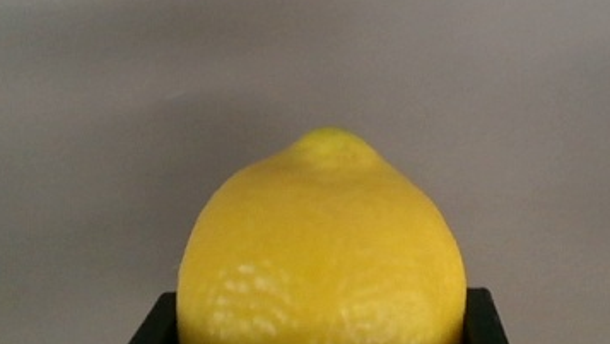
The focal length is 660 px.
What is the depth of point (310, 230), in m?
0.142
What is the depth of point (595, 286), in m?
0.314
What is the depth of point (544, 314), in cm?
31.7
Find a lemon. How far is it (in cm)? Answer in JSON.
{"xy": [323, 279], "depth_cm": 13.6}
